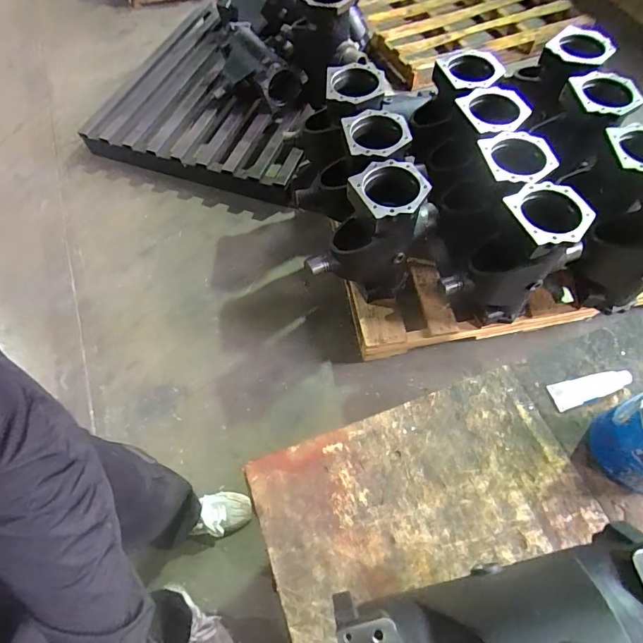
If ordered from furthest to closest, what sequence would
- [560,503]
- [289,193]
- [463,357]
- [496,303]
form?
[289,193] > [463,357] > [496,303] > [560,503]

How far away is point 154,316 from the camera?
1.53m

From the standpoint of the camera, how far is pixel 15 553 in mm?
294

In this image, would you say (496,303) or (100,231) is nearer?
(496,303)

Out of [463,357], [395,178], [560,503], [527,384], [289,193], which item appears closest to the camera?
[560,503]

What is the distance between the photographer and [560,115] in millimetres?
1162

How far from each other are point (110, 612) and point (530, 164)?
3.761 feet

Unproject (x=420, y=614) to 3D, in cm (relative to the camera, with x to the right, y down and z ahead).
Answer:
(11.6, 34.4, 48.1)

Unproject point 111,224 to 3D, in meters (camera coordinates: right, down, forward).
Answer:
(-0.905, -0.417, 1.761)

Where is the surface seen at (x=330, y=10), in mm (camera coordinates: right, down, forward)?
(32, -1122, 1475)

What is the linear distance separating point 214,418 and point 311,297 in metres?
0.54

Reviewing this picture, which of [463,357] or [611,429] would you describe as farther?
[463,357]

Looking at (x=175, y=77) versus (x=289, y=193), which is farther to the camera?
(x=175, y=77)

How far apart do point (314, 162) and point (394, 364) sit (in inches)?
32.87

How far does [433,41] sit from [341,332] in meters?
1.37

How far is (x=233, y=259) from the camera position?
1.66 meters

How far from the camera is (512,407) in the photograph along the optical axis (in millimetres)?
801

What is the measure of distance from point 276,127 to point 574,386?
1.60 meters

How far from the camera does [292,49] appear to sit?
73.51 inches

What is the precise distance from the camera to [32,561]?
11.70 inches

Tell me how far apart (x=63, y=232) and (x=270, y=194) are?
86.6 cm

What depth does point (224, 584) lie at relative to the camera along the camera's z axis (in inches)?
44.28

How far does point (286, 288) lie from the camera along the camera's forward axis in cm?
155.4
